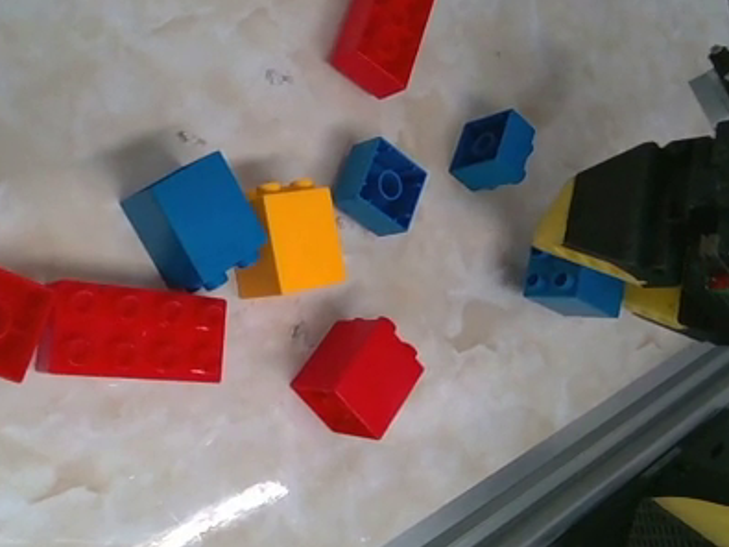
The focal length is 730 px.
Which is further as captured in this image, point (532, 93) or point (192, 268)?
point (532, 93)

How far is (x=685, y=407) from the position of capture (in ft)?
1.639

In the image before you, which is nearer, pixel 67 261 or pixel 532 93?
pixel 67 261

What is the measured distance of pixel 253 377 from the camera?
297mm

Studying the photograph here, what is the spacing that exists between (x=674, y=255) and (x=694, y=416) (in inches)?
9.24

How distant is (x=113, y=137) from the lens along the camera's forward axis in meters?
0.266

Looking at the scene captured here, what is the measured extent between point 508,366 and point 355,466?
0.112 m

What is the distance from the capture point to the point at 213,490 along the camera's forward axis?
28.2 cm

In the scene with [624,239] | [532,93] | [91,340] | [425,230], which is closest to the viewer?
[91,340]

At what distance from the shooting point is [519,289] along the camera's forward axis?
40.5 cm

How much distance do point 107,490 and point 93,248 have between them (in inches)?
3.47

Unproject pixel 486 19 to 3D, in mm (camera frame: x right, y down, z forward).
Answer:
(66, -140, 407)

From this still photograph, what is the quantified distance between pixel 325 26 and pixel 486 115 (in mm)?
109

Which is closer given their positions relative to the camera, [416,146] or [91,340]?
[91,340]

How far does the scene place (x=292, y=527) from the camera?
303 mm

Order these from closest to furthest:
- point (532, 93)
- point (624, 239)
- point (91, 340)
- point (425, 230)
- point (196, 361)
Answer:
point (91, 340) → point (196, 361) → point (624, 239) → point (425, 230) → point (532, 93)

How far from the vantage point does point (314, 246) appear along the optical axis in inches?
11.11

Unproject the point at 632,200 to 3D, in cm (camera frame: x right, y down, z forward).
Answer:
(11.3, -3.1, 32.2)

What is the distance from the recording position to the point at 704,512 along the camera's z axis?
89mm

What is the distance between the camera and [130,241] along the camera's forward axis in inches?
10.53

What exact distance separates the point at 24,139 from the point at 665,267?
0.838ft

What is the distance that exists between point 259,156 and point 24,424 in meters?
0.142

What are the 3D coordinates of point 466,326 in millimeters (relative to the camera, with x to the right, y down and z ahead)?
(51, 27, 377)
